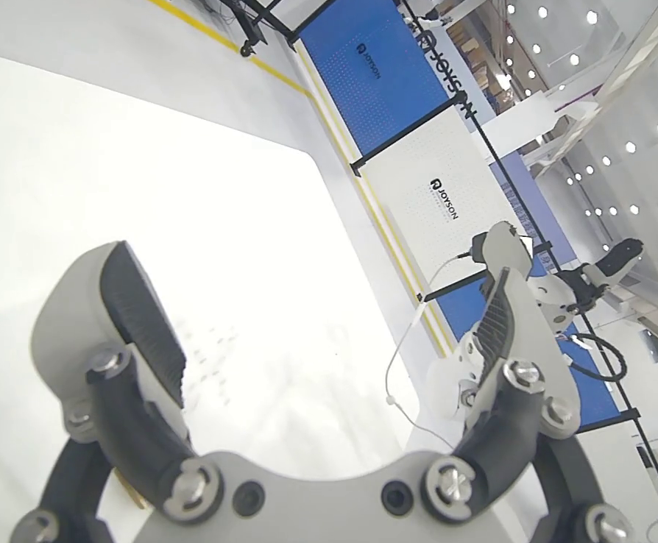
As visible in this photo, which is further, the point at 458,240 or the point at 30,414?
the point at 458,240

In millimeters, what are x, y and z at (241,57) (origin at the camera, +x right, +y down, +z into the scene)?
(-589, -1443, 2277)

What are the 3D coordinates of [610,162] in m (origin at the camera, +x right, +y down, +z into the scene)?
(4.624, -1.784, 5.468)

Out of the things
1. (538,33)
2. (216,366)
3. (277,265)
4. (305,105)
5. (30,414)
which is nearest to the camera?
(30,414)

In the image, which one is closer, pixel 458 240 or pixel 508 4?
pixel 458 240

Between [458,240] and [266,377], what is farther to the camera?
[458,240]

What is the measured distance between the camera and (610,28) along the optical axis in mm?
4035

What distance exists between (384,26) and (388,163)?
116.3cm

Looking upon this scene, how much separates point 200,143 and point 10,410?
0.36 m

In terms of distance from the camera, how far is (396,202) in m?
3.19

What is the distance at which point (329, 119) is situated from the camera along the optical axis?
3.24m

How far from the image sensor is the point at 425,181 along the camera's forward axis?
3.03 m

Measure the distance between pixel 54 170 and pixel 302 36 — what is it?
11.796 ft

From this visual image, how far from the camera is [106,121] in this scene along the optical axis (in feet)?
1.11

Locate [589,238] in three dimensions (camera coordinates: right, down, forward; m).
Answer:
(4.467, -0.566, 5.822)

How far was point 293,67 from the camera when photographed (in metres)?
3.02

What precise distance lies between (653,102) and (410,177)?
3.85 m

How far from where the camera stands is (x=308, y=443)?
414 mm

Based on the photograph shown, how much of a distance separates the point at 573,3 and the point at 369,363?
627.9 centimetres

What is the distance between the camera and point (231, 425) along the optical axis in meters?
0.33

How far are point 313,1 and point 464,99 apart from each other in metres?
1.60

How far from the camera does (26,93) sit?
27.8cm

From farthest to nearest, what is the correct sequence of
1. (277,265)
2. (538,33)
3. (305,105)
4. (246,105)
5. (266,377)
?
(538,33), (305,105), (246,105), (277,265), (266,377)
